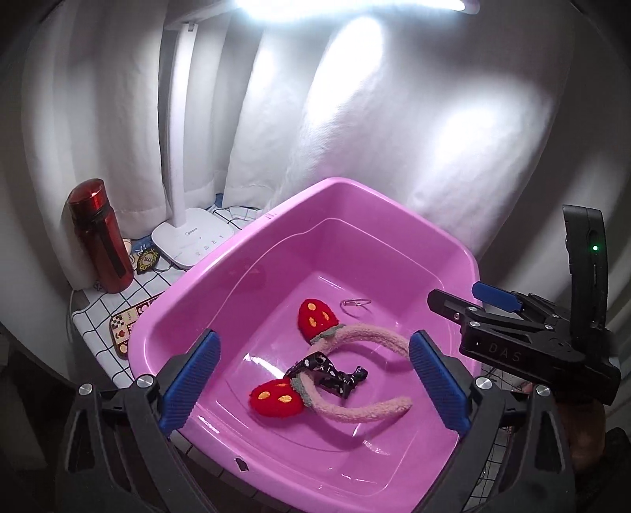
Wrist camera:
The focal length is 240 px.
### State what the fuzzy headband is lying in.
The fuzzy headband is lying in the tub.

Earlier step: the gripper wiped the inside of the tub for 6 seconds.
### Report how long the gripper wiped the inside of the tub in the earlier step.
The gripper wiped the inside of the tub for 6 seconds.

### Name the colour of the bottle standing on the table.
Red

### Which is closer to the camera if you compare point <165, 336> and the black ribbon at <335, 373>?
point <165, 336>

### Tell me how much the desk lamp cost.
I can't tell the desk lamp's price from the photo.

